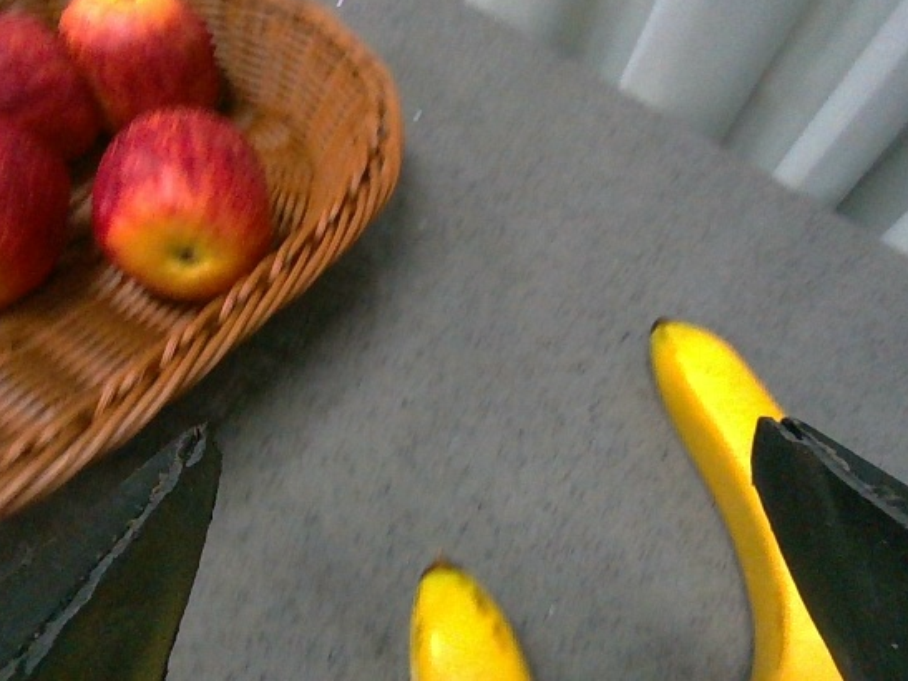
So, the small banana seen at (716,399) or the apple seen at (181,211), which would you say is closer to the gripper's fingertips? apple
Would the gripper have to move left to line up with the wicker basket seen at (4,402)? Reply YES or NO. YES
can you tell me if the wicker basket seen at (4,402) is down or up from the apple in the picture? down
